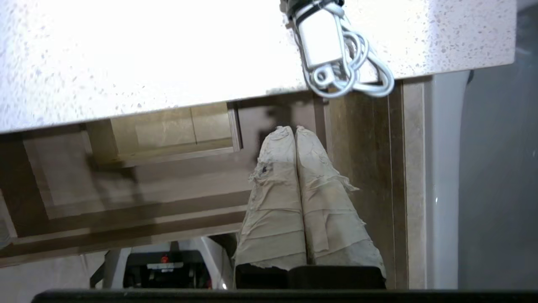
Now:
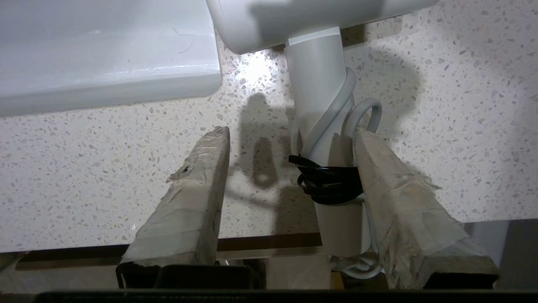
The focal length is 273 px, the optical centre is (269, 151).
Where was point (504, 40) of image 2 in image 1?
out of view
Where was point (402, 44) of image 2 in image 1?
out of view
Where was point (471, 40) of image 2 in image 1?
out of view
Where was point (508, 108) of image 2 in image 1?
out of view
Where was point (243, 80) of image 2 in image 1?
out of view
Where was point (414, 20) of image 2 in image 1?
out of view
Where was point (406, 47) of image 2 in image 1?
out of view
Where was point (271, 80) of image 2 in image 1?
out of view
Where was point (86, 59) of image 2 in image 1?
out of view
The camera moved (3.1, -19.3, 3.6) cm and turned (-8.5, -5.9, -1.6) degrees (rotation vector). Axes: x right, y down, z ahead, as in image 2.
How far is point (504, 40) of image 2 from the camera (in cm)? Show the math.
In image 1: out of view, so can't triangulate
Depth by eye ≈ 19.4 cm
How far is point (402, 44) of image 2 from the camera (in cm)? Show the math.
In image 1: out of view, so can't triangulate
Depth by eye ≈ 19.8 cm
